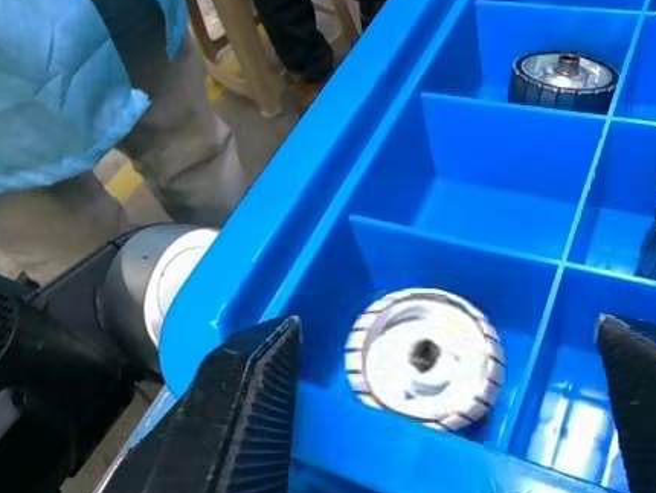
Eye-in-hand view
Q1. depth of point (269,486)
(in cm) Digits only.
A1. 7.7

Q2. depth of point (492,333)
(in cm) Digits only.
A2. 13.5

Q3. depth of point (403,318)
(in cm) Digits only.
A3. 13.5

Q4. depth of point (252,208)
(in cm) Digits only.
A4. 13.9

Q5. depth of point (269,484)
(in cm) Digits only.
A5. 7.7

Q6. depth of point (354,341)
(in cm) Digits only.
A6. 13.6

